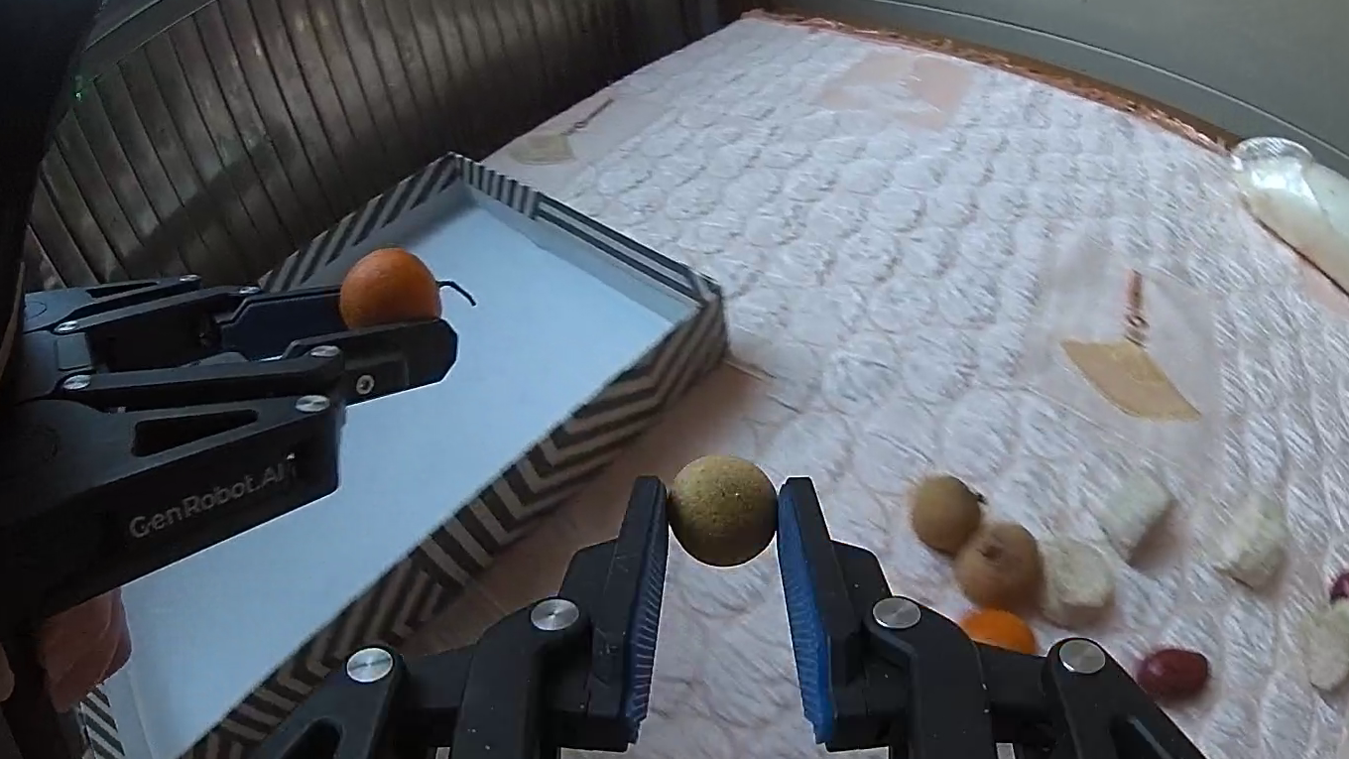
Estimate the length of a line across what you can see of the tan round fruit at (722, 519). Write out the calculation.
True size ≈ 2.3 cm
Opposite edges: (722, 454), (722, 567)
Size in pixels = 567 - 454 = 113 px
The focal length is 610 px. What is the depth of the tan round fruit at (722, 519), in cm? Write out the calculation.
Depth = focal length * true size / size in pixels = 610 * 2.3 / 113 = 12.4 cm
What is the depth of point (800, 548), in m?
0.096
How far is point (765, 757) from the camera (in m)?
0.149
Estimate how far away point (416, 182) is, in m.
0.332
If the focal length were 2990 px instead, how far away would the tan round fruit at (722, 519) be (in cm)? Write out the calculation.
Depth = focal length * true size / size in pixels = 2990 * 2.3 / 113 = 60.9 cm
